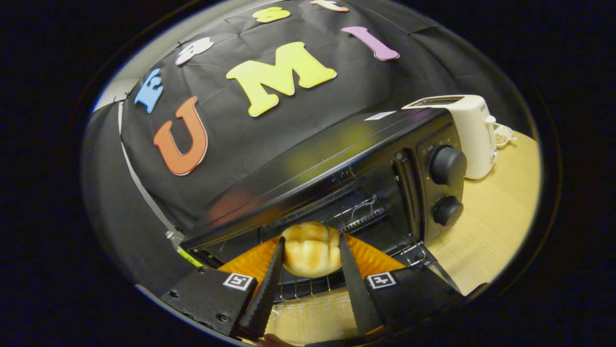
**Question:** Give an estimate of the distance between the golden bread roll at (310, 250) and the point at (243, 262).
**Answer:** around 5.5 centimetres

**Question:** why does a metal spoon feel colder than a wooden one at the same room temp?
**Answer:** Metal conducts heat away from your hand faster than wood does.

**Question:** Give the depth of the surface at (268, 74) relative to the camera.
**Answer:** around 44.1 centimetres

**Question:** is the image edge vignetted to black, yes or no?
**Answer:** Yes

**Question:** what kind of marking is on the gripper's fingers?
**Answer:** black and white square fiducial tags

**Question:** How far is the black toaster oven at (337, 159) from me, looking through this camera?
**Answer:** around 10.4 centimetres

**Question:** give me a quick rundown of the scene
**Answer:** A gripper is holding a bread roll in front of an open black toaster oven on a light wood surface. A white appliance sits to the right of the oven. Behind them, colorful letters are spread over a black cloth.

